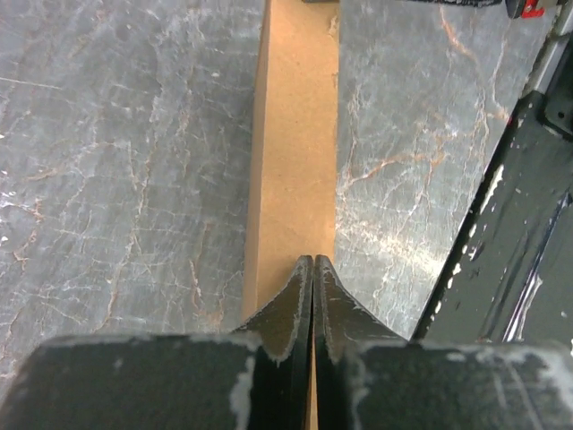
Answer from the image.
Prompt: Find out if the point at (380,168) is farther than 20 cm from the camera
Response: yes

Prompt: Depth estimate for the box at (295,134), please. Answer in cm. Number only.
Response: 15.8

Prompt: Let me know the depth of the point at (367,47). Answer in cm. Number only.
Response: 31.1

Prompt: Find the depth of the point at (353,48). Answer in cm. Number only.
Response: 31.0

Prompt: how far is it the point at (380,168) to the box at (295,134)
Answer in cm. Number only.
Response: 15.6

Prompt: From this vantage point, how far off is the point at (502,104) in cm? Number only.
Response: 31.1

